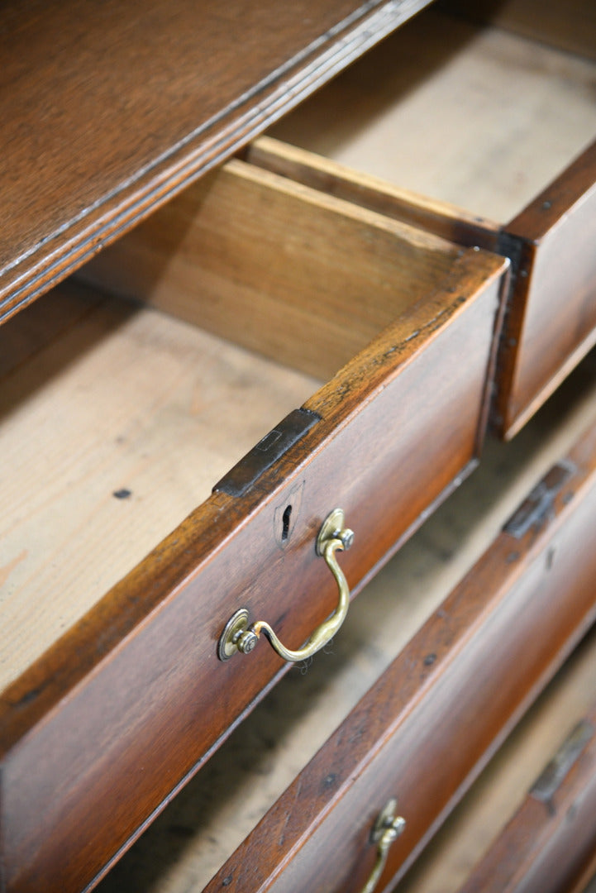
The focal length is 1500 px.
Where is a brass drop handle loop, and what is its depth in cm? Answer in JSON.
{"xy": [325, 632], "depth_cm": 70.7}
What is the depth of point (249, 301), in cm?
88.8
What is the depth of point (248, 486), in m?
0.67
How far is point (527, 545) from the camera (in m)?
0.90
